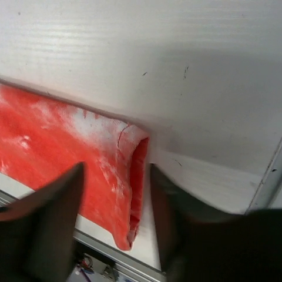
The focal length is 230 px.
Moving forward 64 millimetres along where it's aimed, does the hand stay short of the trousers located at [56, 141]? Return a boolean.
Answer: false
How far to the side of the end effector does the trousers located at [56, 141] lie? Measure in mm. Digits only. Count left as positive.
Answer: 54
